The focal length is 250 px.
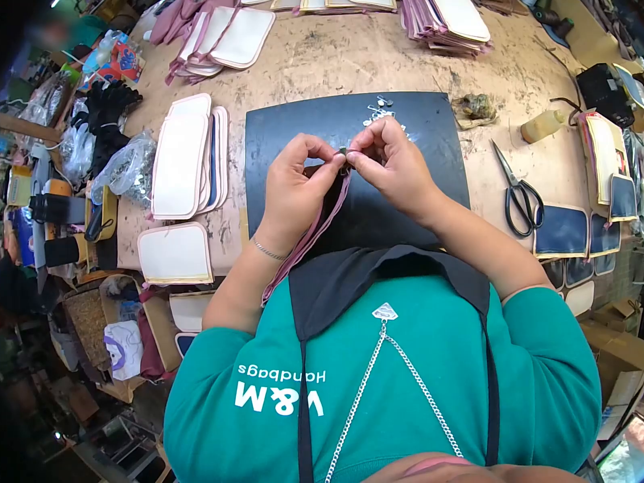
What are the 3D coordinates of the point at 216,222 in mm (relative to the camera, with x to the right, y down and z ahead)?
(-214, -38, 470)

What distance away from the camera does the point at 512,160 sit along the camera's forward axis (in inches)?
15.11

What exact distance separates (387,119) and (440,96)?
26.2 cm

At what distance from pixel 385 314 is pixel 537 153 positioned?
521mm

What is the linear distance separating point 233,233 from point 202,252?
82 millimetres

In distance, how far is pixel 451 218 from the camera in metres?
0.26

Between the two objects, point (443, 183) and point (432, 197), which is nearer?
point (432, 197)

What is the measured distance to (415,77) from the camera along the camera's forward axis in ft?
1.34

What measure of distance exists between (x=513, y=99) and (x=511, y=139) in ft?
0.38

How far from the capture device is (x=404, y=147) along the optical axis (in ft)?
0.79

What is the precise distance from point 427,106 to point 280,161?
1.063 ft

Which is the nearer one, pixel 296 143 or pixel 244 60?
pixel 296 143

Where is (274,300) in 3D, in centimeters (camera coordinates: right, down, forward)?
(-5.8, 7.1, 29.2)

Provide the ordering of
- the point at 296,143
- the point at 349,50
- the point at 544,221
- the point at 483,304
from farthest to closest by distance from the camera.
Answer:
the point at 349,50
the point at 544,221
the point at 296,143
the point at 483,304

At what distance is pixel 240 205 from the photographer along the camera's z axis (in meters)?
0.46

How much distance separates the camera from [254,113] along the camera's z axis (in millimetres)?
435

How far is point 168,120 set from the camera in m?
0.44

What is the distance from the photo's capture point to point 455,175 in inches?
15.09

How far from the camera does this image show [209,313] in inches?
12.91

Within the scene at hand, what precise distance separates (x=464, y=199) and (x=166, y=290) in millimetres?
866

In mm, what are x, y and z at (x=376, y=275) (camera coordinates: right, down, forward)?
(55, 34, 244)

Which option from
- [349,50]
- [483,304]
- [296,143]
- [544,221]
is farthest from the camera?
[349,50]
